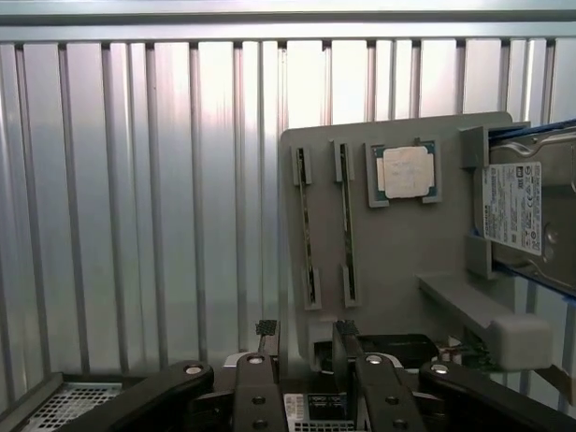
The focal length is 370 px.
I'm checking: the holder @ (420, 242) further than 50 centimeters from the camera? Yes or no? No.
Say the depth of the ram @ (307, 229). 33.1 centimeters.
How far back from the lens is the spot at (349, 146)? 30.8 centimeters.
The spot at (377, 30) — depth? 32.9 centimeters.
